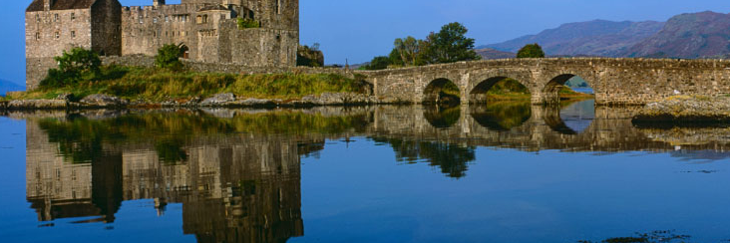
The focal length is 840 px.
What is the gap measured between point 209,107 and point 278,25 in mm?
14854

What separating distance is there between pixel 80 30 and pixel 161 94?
12077 millimetres

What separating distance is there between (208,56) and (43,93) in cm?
1179

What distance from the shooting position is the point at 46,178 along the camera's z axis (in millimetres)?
17521

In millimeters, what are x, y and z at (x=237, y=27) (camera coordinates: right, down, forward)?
(-9279, -6973, 62796)

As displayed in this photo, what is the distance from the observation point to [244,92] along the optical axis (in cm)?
5785

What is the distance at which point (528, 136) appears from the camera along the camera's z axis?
87.2 ft

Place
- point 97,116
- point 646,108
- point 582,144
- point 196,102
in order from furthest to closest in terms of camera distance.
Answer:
point 196,102 → point 97,116 → point 646,108 → point 582,144

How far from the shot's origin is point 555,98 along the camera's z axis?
5984 centimetres

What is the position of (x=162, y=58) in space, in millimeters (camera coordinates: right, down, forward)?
(-14530, -4621, 62242)

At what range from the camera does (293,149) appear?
74.3 feet

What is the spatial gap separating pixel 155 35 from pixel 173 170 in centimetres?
5175

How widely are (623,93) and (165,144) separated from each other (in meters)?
29.4

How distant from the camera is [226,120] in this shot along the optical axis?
38.0 m

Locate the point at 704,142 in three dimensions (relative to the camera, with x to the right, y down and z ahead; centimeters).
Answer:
(942, 61, 2254)

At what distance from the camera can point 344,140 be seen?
2596cm

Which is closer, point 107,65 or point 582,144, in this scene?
point 582,144

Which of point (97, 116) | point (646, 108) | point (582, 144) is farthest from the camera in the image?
point (97, 116)

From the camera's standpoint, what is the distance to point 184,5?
218ft

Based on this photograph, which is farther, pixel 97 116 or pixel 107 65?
pixel 107 65

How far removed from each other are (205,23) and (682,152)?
48.3 meters

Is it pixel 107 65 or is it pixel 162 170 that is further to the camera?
pixel 107 65

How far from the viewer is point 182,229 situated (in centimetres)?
1142
